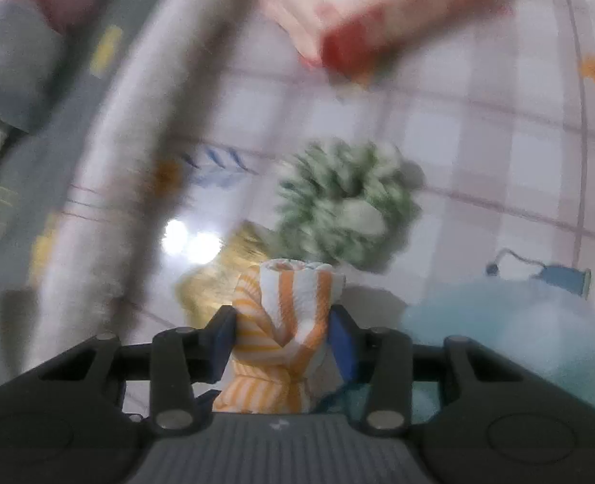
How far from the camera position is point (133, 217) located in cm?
27.1

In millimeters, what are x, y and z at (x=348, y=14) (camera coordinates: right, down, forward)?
(39, -165, 221)

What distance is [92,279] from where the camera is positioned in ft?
0.82

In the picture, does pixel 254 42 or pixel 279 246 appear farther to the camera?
pixel 254 42

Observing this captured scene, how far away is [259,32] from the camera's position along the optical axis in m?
0.31

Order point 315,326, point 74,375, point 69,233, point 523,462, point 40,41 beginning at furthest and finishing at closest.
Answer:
point 40,41, point 69,233, point 315,326, point 74,375, point 523,462

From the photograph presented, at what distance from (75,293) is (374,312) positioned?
0.719ft

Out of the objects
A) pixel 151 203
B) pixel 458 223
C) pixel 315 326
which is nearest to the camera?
pixel 315 326

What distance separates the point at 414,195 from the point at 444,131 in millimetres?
53

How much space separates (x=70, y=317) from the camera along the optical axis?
23.0 centimetres

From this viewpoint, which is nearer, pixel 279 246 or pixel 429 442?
pixel 429 442

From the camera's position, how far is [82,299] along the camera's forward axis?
9.47 inches

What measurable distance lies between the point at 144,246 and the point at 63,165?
5.16 inches

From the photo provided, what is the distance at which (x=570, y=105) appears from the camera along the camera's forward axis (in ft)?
0.63

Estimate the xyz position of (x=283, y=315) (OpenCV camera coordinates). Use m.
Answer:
(-0.005, 0.027, 0.132)

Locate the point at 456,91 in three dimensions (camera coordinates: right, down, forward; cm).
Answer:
(11.9, -11.0, 23.0)

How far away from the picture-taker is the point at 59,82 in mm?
413

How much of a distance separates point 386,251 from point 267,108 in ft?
0.52

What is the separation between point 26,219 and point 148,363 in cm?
34.0

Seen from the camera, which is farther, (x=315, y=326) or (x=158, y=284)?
(x=158, y=284)

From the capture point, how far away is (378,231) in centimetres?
20.5

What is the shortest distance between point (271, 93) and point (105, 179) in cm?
15.7

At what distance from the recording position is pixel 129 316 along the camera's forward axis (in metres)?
0.28
